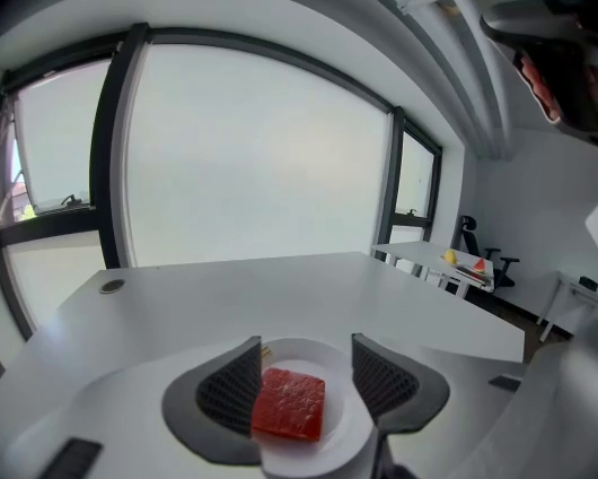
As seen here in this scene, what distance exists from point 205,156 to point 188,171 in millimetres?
97

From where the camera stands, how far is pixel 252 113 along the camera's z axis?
0.712m

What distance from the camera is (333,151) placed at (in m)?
0.957

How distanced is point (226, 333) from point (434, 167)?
2.206 m

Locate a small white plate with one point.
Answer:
[335,451]

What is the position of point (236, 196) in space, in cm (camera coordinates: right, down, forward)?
(-29.6, -20.8, 78.0)

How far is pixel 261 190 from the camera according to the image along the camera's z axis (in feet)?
2.714

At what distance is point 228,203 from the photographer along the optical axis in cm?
77.1

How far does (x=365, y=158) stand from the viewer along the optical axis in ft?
3.541

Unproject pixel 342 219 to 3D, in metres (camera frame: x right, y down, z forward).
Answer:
(0.288, -0.134, 1.112)

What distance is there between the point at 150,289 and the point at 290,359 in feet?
1.140

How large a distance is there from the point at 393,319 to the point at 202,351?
0.341 metres

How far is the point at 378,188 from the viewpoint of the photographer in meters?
1.207

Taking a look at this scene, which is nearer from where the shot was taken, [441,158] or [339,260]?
[339,260]

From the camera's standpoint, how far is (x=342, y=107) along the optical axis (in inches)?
35.78

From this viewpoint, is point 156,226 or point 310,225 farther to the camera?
point 310,225

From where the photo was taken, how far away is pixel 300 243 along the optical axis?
100.5cm

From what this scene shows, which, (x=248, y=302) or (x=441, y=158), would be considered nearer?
(x=248, y=302)
